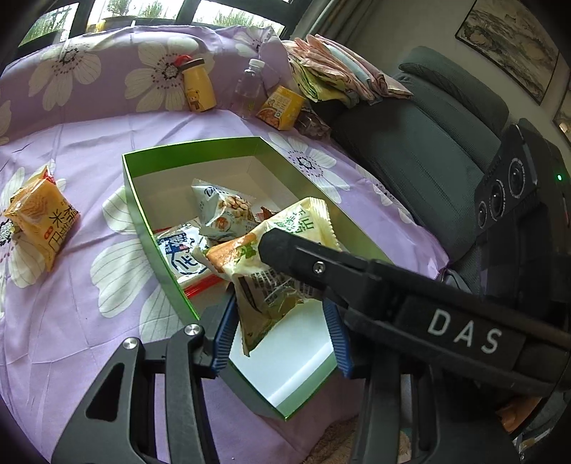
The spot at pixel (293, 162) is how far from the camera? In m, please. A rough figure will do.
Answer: 0.47 meters
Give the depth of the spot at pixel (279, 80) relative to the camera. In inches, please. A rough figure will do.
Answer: 21 inches
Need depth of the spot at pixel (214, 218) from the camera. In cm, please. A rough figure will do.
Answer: 19 centimeters
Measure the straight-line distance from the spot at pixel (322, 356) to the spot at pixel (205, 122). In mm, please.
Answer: 480 millimeters
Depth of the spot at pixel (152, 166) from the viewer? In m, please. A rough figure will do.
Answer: 0.21 meters
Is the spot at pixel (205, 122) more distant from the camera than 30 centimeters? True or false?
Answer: true
